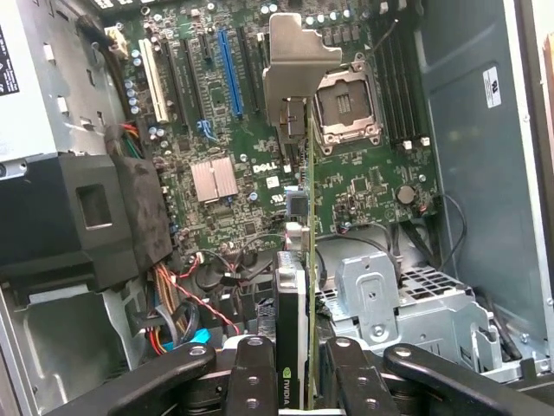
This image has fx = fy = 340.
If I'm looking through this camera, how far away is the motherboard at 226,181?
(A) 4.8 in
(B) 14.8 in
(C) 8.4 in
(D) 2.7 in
(B) 14.8 in
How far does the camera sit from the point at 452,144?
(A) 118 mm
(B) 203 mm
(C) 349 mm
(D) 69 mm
(C) 349 mm
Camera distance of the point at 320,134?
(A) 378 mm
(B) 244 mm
(A) 378 mm
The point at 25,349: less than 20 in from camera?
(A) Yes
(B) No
(A) Yes
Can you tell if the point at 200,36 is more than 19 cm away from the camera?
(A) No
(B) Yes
(B) Yes
